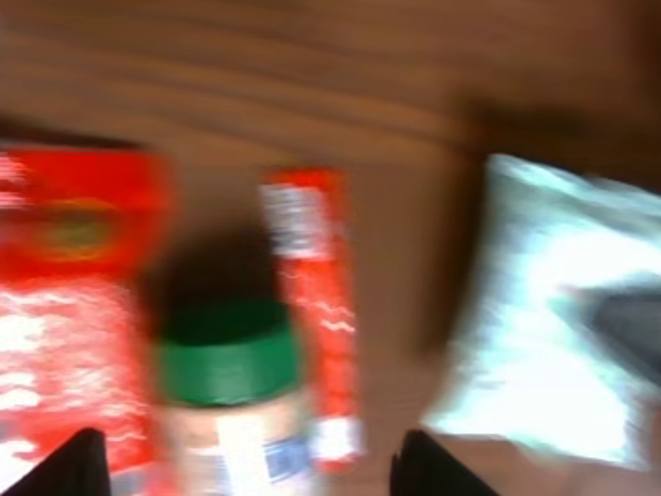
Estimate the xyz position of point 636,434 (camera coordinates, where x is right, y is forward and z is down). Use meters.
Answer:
(0.196, 0.418, 0.122)

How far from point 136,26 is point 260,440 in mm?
178

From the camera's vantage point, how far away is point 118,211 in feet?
0.750

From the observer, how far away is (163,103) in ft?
0.834

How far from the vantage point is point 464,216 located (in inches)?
13.13

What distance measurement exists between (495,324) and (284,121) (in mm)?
137

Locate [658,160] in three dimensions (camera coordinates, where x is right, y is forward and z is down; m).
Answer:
(0.195, 0.391, -0.053)

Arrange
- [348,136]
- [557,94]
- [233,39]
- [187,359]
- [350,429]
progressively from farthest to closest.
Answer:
1. [557,94]
2. [350,429]
3. [348,136]
4. [233,39]
5. [187,359]

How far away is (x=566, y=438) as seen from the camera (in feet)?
1.056

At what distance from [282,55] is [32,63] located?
0.364ft

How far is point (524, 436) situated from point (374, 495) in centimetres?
8.6

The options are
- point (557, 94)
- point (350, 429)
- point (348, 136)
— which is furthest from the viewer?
point (557, 94)

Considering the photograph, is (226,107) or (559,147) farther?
(559,147)

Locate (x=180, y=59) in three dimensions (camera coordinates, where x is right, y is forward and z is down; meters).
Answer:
(-0.066, 0.255, -0.083)

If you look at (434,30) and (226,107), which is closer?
(226,107)

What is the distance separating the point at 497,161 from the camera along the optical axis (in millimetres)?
338

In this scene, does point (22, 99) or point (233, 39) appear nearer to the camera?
point (22, 99)

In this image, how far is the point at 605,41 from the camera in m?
0.360

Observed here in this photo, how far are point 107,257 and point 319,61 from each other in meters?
0.138

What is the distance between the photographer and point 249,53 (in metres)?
0.269

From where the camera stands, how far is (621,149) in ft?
1.234

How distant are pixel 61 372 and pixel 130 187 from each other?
7.9cm

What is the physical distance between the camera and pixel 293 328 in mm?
237
